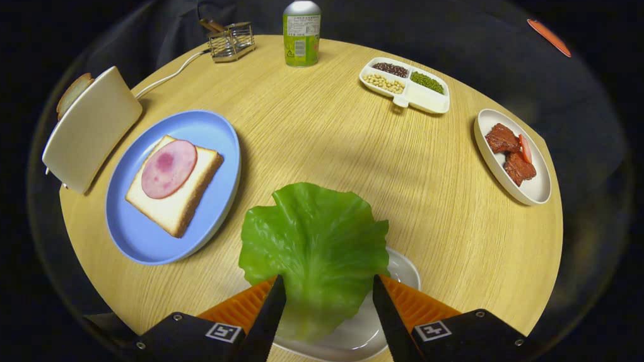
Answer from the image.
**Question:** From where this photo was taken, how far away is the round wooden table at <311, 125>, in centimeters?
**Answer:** 25.8

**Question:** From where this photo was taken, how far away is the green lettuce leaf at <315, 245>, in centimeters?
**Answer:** 13.4

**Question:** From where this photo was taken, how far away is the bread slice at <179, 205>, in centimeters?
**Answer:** 17.7

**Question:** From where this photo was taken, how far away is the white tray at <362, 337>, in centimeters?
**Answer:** 13.1

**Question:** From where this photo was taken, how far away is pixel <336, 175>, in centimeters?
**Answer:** 22.3

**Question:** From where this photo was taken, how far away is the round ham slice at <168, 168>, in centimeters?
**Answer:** 19.2

